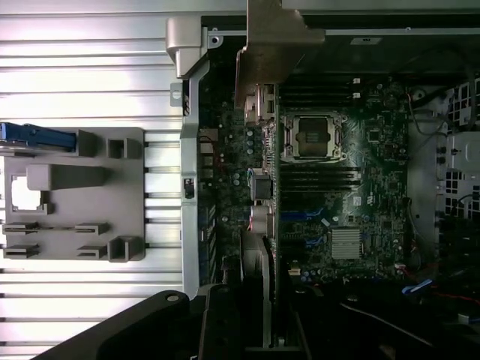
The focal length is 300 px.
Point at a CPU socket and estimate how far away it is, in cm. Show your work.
Position in the image: (312, 134)
Opposite edges: (284, 137), (340, 137)
Size in the image = 340 - 284 = 56 px
Physical size ≈ 8.2 cm
Depth = focal length · physical size / size in the image = 300 · 8.2 / 56 = 43.9 cm
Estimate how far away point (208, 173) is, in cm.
42.3
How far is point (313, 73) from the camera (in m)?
0.428
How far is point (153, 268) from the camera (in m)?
0.467
